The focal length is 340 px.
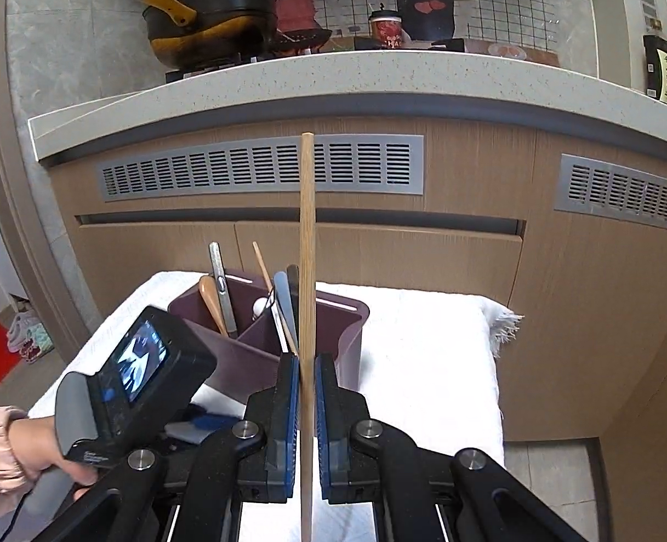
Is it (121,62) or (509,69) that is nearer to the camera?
(509,69)

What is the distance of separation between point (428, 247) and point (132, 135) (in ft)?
1.704

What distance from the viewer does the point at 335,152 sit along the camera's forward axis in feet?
1.406

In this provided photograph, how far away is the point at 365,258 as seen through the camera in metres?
0.500

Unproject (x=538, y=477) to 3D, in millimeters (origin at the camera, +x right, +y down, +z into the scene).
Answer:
(544, 525, 631)

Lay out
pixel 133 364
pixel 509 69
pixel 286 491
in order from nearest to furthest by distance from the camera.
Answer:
pixel 286 491
pixel 133 364
pixel 509 69

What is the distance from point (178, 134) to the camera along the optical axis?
45.9 centimetres

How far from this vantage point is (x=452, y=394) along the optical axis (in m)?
0.331

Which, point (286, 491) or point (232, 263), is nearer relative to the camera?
point (286, 491)

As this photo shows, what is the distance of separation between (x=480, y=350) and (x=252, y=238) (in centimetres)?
37.7

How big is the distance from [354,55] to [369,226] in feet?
0.781

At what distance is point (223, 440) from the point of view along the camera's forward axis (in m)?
0.070

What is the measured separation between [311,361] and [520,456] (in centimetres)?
89.4

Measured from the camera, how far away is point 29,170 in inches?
19.63

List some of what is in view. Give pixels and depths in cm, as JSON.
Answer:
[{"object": "speckled pale stone bench", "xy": [363, 73], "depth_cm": 34.6}]

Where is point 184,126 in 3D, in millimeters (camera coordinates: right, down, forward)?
(-225, -224, 450)

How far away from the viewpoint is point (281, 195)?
1.566 ft

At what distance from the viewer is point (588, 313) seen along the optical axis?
0.448m
